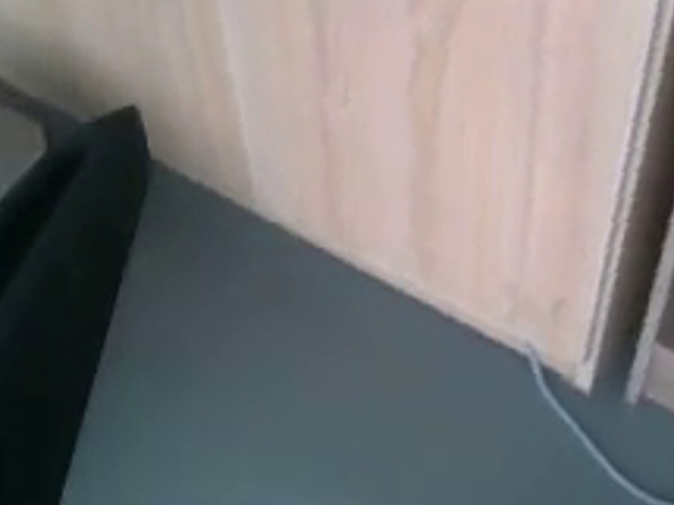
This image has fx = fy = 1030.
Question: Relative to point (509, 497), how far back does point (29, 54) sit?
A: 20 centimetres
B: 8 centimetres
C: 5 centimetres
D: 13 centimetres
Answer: A

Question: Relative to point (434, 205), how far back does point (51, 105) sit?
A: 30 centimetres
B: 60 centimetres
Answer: A

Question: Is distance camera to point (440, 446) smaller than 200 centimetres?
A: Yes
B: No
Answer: A

